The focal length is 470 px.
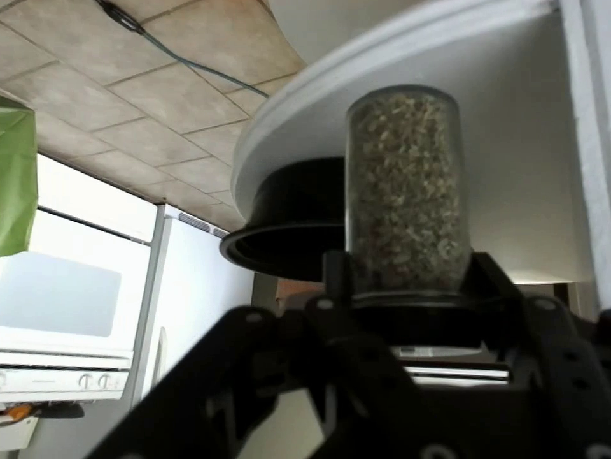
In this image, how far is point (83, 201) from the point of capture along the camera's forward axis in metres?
2.001

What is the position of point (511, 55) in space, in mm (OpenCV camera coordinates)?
(89, -75, 200)

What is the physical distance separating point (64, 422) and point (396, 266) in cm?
253.6

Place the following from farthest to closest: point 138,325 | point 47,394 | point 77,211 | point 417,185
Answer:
point 138,325 → point 77,211 → point 47,394 → point 417,185

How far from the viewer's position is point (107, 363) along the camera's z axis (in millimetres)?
2034

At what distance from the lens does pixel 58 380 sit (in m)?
1.848

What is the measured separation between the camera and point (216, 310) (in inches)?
105.22

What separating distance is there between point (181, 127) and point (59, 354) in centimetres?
102.0

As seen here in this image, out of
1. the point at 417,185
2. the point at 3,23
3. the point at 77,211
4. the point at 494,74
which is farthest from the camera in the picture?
the point at 77,211

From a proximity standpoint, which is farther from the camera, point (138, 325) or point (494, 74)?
point (138, 325)

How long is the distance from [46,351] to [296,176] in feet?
6.094

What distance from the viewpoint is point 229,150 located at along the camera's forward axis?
5.783 ft

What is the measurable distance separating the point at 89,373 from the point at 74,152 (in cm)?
90.8

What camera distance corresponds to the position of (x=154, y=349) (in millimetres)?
2211

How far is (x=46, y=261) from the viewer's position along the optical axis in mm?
1833

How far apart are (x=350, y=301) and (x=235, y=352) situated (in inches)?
1.75

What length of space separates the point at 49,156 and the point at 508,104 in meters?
2.050

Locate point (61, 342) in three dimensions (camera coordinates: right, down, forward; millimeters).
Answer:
(-956, 444, 1862)

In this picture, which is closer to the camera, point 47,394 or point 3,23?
point 3,23

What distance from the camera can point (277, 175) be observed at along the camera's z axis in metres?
0.325

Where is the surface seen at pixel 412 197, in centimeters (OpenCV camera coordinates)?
(3.7, -1.1, 15.9)

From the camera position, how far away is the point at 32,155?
1545 mm

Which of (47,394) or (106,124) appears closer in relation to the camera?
(106,124)
